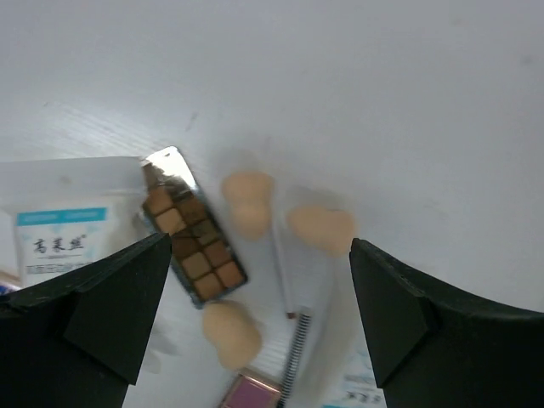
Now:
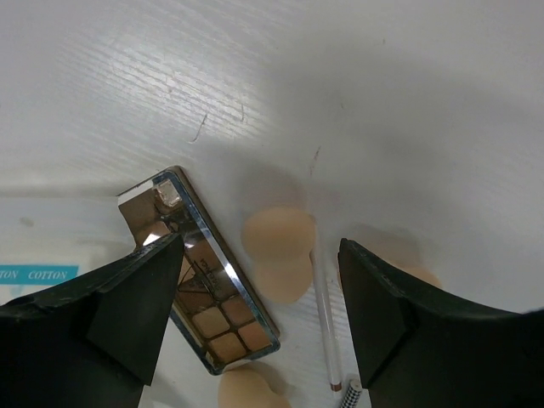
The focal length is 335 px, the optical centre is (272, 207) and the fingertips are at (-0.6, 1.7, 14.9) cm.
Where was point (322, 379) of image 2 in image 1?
[280, 309]
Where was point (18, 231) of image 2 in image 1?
[56, 188]
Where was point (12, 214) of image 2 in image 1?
[54, 174]
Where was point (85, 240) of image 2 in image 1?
[110, 192]
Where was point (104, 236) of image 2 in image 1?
[124, 190]
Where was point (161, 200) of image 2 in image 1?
[161, 172]
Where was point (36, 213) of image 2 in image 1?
[73, 173]
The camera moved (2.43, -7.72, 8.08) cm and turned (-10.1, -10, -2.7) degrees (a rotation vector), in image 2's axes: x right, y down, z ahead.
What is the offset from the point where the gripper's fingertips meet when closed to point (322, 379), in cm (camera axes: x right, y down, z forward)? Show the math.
In image 1: (280, 309)
Lens distortion: small
Without the rotation = (280, 309) rotated by (10.1, 10, 2.7) degrees = (335, 250)
Disparity in y = 250 - 379 = -129 px
Pixels from centre = 250 - 207 = 43 px
Depth = (focal length * move down - pixels from centre * move ahead) / disparity = (335 * (-7.72) - 43 * 8.08) / (-129) = (-2586.2 - 347.44) / (-129) = -2933.64 / (-129) = 22.7 cm
Right of the camera ~ 3.5 cm
Down from the camera ~ 11.8 cm
Offset = (right, down, depth) - fingertips = (3.5, 11.8, 22.7) - (-0.6, 1.7, 14.9) = (4.1, 10.1, 7.8) cm
Between the fingers? no
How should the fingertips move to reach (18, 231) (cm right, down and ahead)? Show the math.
In image 1: (56, 188)
Lens distortion: small
Without the rotation = (56, 188) rotated by (10.1, 10, 2.7) degrees = (129, 124)
Disparity in x = 129 - 18 = 111 px
Pixels from centre = 129 - 272 = -143 px
Depth = (focal length * move right - pixels from centre * move ahead) / disparity = (335 * 2.43 - (-143) * 8.08) / 111 = (814.05 - (-1155.44)) / 111 = 1969.49 / 111 = 17.7 cm
Right of the camera ~ -13.6 cm
Down from the camera ~ 1.3 cm
Offset = (right, down, depth) - fingertips = (-13.6, 1.3, 17.7) - (-0.6, 1.7, 14.9) = (-13.0, -0.4, 2.8) cm
Between the fingers? no
